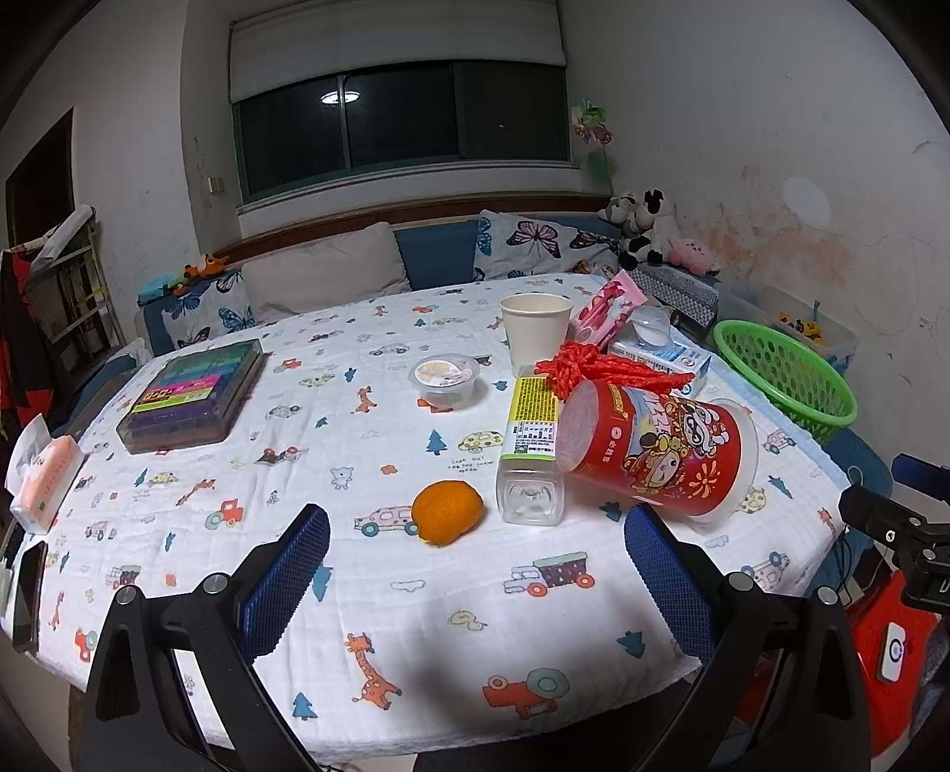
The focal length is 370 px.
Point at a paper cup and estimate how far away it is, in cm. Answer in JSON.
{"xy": [535, 333], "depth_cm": 35.2}
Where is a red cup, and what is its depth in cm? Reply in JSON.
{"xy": [659, 452], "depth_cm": 17.6}
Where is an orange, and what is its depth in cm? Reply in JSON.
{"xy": [447, 512], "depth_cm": 23.1}
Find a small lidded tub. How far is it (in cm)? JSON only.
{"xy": [446, 377], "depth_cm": 34.8}
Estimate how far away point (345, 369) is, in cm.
45.3
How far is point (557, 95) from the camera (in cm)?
165.9
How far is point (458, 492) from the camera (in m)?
0.240
